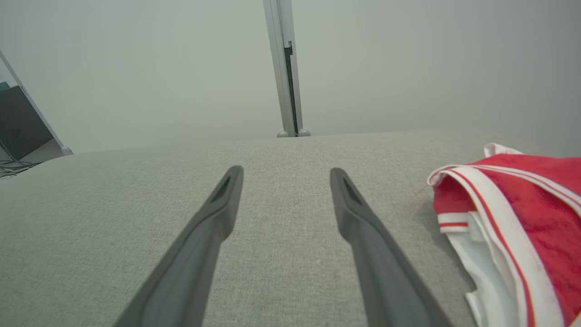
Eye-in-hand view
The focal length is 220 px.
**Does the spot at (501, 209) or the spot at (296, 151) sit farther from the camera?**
the spot at (296, 151)

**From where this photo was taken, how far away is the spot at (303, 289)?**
about 17.6 cm

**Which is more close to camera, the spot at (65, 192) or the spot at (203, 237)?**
the spot at (203, 237)

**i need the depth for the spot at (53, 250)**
about 24.5 cm

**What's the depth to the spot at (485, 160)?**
about 20.6 cm

